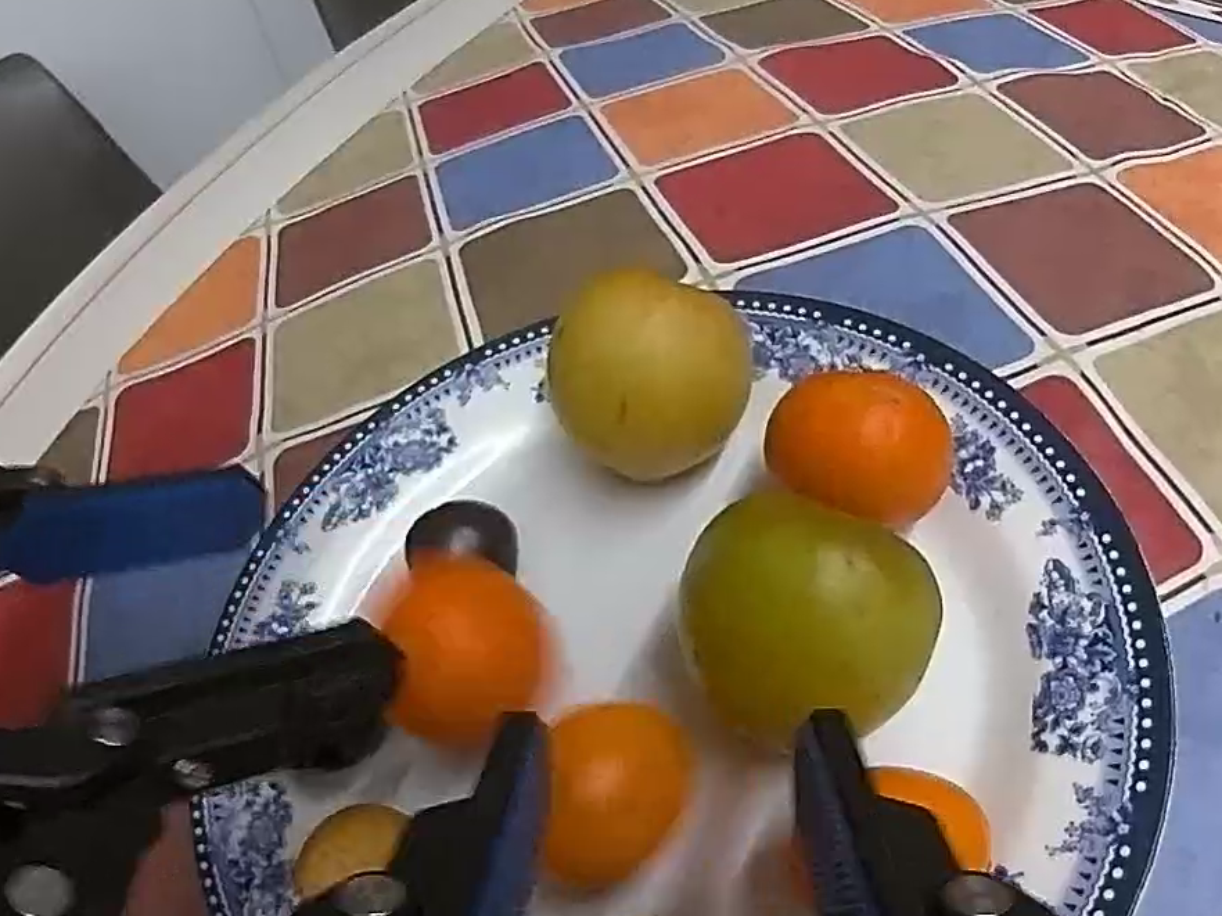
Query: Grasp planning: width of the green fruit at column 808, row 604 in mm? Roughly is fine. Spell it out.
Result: forty-five millimetres
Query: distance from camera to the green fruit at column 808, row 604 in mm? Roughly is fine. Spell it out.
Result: one hundred thirty-six millimetres
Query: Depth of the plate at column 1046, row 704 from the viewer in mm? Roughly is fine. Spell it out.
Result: one hundred fifty-three millimetres
